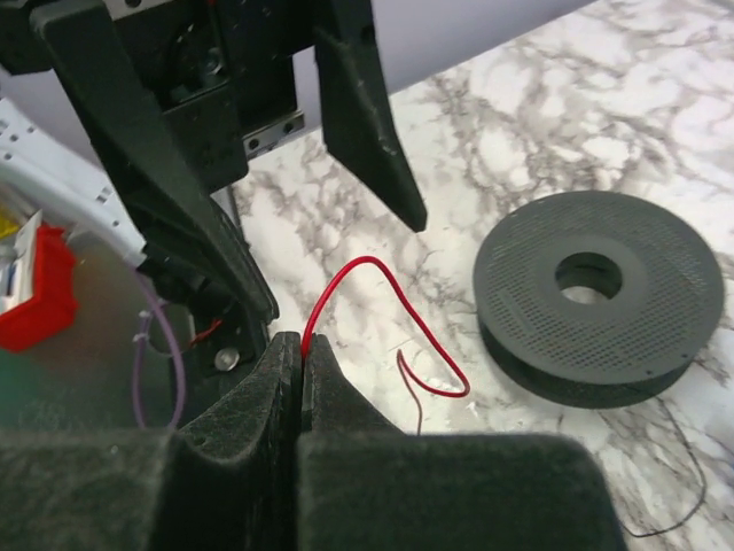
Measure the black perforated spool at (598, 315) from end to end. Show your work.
True size ≈ 20.2 cm
Endpoints: (598, 192), (598, 406)
Size in the image = 406 - 192 = 214 px
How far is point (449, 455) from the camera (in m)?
0.033
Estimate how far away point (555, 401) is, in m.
0.454
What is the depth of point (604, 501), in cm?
3.1
